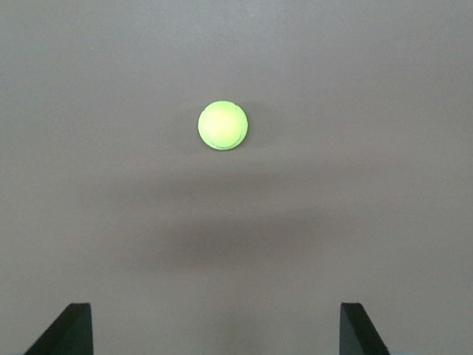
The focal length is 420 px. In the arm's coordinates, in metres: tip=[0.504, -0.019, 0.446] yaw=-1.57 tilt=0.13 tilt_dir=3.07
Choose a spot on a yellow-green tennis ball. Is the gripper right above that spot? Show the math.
Yellow-green tennis ball: pixel (222, 119)
Spot straight below the gripper: (238, 132)
Gap right in the image ~ -0.020 m
Gap up in the image ~ 0.018 m
Image right, in the arm's axes = (cos(yaw), sin(yaw)) = (cos(-1.57), sin(-1.57)) = (0.001, -1.000)
Image up, in the arm's axes = (-sin(yaw), cos(yaw)) = (1.000, 0.001)
Move = gap right * image right + gap up * image up = -0.020 * (0.001, -1.000) + 0.018 * (1.000, 0.001) = (0.018, 0.020) m
Target = tip + move = (0.504, -0.019) + (0.018, 0.020) = (0.522, 0.001) m
Length of the move = sqrt(0.018**2 + 0.020**2) = 0.027 m
Lined up (within 0.02 m)? 0.027 >= 0.02, so no
